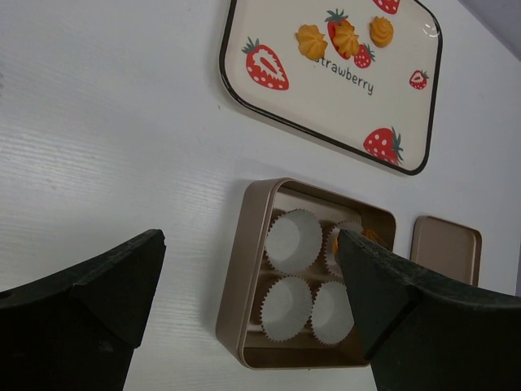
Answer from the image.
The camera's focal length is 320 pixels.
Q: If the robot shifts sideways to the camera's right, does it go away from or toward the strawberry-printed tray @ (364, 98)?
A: toward
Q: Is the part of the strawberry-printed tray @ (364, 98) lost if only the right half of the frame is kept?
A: no
